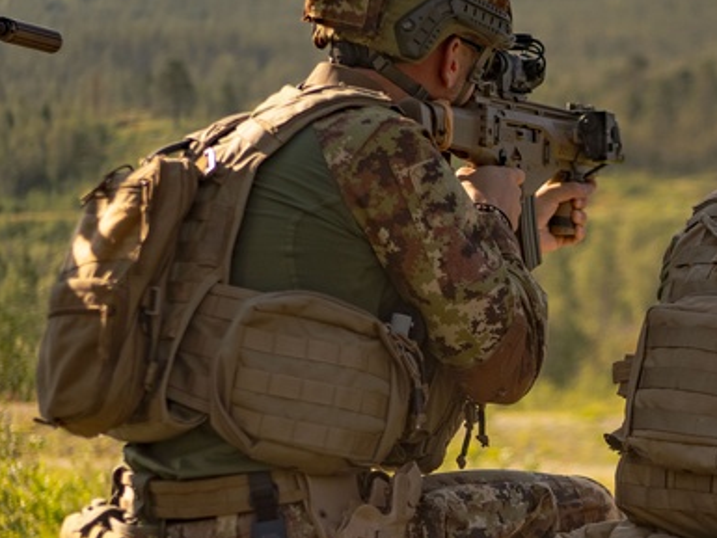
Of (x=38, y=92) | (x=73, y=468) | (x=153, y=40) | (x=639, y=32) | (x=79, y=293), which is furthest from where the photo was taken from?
(x=639, y=32)

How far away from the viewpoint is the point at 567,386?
77.3ft

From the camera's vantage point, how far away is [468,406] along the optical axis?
5.34 m

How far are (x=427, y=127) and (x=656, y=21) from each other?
57.0 m

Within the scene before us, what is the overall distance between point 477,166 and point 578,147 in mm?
449

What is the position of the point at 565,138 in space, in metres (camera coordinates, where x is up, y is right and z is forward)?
(0.36, 0.56, 5.79)

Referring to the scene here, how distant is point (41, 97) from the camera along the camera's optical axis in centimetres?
1240

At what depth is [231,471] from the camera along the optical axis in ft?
16.1

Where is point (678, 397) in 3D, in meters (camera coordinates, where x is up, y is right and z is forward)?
(-0.30, 0.76, 4.97)

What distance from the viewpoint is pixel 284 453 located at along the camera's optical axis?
4850 mm

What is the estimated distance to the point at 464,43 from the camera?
5360 millimetres

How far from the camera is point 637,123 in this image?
169ft

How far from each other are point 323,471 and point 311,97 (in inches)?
34.8

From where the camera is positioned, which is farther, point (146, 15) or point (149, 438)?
point (146, 15)

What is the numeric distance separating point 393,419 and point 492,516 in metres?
0.46

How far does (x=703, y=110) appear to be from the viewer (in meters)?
52.2

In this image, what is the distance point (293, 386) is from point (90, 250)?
555 millimetres

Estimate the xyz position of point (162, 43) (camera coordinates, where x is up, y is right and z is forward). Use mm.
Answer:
(2041, -1760, 19686)

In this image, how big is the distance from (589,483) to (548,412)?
44.9 ft

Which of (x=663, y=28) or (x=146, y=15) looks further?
(x=663, y=28)

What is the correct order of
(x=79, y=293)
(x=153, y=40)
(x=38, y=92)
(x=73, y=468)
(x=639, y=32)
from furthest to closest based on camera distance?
(x=639, y=32) → (x=153, y=40) → (x=38, y=92) → (x=73, y=468) → (x=79, y=293)

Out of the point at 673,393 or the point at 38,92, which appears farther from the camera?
the point at 38,92

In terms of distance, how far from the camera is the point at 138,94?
572 inches
